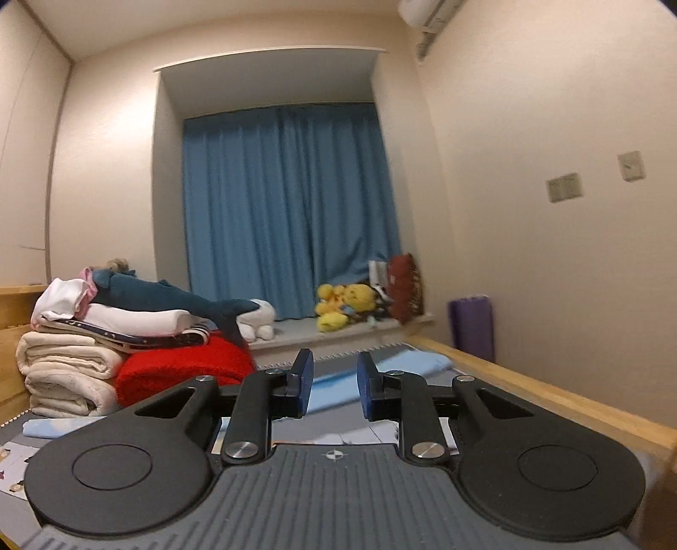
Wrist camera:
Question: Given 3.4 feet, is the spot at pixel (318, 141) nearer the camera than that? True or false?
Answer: false

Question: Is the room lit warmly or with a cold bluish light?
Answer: The room has a warm, fairly dim light that gives the walls a beige tint.

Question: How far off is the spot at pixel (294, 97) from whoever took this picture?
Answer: around 7.1 feet

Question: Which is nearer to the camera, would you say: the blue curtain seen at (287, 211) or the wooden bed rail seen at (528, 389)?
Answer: the wooden bed rail

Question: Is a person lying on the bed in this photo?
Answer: No, nobody is there.

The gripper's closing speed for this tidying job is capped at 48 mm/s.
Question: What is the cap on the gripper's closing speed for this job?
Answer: The closing speed is capped at 48 mm/s.

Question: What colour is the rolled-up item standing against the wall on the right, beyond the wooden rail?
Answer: It is purple.

